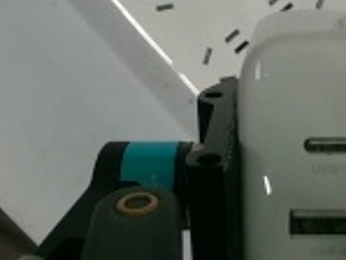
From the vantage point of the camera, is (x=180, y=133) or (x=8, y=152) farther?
(x=8, y=152)

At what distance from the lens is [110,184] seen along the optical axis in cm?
8.7

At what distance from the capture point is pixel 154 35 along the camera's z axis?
0.227m

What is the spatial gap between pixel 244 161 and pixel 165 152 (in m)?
0.014

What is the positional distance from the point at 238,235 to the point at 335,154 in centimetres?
2.3

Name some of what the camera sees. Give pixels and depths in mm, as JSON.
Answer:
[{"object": "white USB charger", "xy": [332, 196], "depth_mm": 85}]

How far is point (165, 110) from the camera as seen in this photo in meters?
0.265

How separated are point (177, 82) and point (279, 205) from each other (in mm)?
177

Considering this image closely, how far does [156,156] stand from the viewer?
0.294 feet

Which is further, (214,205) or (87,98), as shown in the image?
(87,98)

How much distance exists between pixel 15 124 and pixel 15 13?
2.30 inches

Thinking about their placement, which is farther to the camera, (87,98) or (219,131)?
(87,98)

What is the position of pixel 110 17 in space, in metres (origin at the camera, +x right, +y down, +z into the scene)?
(-0.030, -0.057, 0.258)

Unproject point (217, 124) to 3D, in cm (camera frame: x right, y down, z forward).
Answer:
(0.8, -0.1, 9.1)

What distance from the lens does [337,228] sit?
0.284ft

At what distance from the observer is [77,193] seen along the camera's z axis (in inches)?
11.34

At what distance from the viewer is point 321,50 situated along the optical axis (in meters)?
0.077

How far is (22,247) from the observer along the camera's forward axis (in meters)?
0.488
